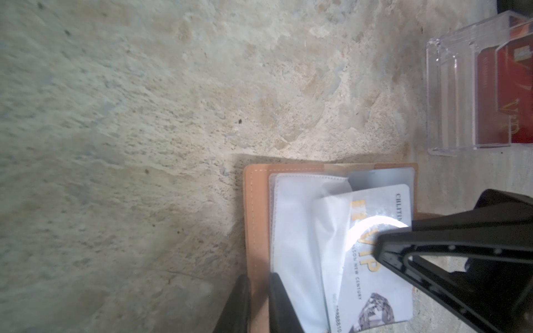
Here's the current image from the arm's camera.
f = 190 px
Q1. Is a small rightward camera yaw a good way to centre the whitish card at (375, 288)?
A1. Yes.

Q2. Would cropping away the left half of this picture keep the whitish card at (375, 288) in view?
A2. Yes.

